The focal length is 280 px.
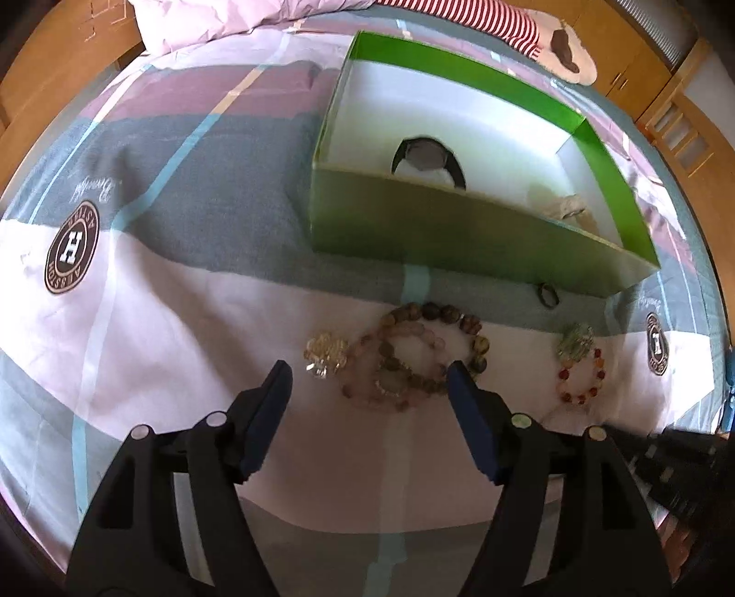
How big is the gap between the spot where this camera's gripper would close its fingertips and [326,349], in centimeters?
2.4

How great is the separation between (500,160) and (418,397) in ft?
0.771

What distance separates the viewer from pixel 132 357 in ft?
0.397

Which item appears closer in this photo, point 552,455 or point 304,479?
point 552,455

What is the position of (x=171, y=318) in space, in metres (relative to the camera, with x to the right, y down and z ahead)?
(-0.104, 0.014, 0.124)

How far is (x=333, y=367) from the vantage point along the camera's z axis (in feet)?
0.469

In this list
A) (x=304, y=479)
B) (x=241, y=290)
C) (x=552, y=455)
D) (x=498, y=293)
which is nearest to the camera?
(x=552, y=455)

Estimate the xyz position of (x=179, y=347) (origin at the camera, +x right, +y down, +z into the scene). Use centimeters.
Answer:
(-10.1, 3.0, 12.5)

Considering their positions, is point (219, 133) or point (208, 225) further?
point (219, 133)

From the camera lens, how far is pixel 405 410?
0.143 m

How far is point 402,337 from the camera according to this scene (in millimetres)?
157

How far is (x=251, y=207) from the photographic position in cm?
17.0

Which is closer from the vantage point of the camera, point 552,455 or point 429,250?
point 552,455

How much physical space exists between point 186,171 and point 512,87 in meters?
0.318

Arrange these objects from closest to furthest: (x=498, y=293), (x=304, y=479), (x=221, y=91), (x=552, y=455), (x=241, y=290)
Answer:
(x=552, y=455) → (x=304, y=479) → (x=241, y=290) → (x=498, y=293) → (x=221, y=91)

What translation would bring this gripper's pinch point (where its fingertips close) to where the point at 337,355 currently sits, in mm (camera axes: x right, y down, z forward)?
(-15, -3, 10)

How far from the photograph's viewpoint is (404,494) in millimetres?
125

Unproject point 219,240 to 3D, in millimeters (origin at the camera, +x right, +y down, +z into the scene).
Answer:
(-93, -32, 158)

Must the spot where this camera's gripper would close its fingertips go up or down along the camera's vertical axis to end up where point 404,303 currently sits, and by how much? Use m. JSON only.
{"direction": "up", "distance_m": 0.028}

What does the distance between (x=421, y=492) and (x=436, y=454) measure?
2.5 centimetres

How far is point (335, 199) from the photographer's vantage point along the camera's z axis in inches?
4.74

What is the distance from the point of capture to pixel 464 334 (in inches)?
6.48

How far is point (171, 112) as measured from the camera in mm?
198

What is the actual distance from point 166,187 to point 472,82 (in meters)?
0.296

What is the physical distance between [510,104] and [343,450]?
13.56 inches

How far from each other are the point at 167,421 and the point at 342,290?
0.128m

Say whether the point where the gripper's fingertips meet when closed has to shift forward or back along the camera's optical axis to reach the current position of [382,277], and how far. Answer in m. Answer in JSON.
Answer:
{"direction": "forward", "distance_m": 0.037}
